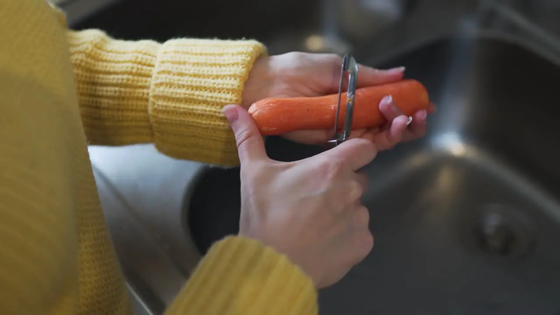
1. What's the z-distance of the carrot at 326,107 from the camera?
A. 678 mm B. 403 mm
A
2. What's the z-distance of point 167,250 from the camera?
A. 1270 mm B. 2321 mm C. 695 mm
C
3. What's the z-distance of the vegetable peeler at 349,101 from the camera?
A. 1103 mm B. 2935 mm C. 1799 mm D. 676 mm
D
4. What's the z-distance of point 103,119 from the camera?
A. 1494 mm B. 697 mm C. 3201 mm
B
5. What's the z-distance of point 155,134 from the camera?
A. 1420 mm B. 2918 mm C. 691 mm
C
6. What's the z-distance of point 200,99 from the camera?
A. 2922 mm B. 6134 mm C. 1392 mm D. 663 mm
D
